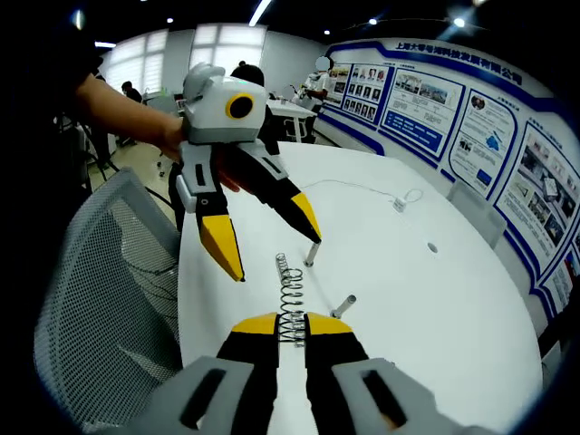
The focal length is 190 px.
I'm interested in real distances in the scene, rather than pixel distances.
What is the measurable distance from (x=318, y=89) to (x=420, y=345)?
112.01 inches

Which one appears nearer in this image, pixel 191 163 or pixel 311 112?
pixel 191 163

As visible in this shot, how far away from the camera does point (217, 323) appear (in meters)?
0.213

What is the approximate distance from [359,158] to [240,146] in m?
0.828

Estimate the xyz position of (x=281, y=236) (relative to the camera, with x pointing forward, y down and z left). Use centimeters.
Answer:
(35.9, 2.3, 2.2)

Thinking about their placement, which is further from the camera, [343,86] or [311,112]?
[343,86]

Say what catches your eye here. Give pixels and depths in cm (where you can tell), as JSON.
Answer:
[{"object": "spring", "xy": [288, 288]}, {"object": "pin", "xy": [343, 305], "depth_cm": 22.7}]

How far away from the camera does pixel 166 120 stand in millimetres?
178

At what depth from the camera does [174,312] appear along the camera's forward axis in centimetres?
25.2

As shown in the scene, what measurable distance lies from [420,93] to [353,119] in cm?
152.2

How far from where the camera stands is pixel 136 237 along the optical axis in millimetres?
223

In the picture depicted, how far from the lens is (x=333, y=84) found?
3262 mm

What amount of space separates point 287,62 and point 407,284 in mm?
4820

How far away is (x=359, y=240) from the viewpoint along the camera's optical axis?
394mm

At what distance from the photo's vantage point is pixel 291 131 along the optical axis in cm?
230.0

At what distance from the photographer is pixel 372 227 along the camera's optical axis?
1.440ft

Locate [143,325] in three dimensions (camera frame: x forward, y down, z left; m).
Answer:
(0.177, 0.141, 0.209)

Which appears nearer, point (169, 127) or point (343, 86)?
point (169, 127)
